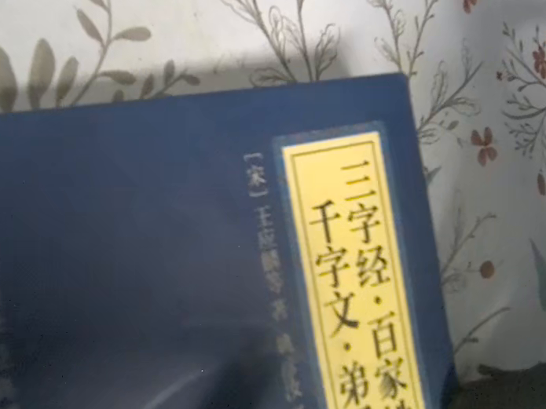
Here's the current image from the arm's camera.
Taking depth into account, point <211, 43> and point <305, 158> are 39mm apart.
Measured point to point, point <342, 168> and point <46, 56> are 75mm apart.
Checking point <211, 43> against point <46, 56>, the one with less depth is point <46, 56>.
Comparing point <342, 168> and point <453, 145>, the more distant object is point <453, 145>.
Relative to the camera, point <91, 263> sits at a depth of 103mm.
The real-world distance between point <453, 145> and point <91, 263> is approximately 135mm.
